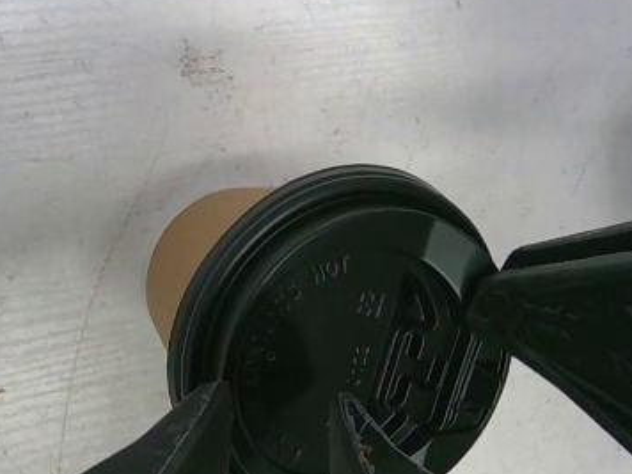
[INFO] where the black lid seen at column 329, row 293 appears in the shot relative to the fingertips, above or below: Above
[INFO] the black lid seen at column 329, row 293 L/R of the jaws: Right
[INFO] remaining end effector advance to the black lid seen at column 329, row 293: 0.023 metres
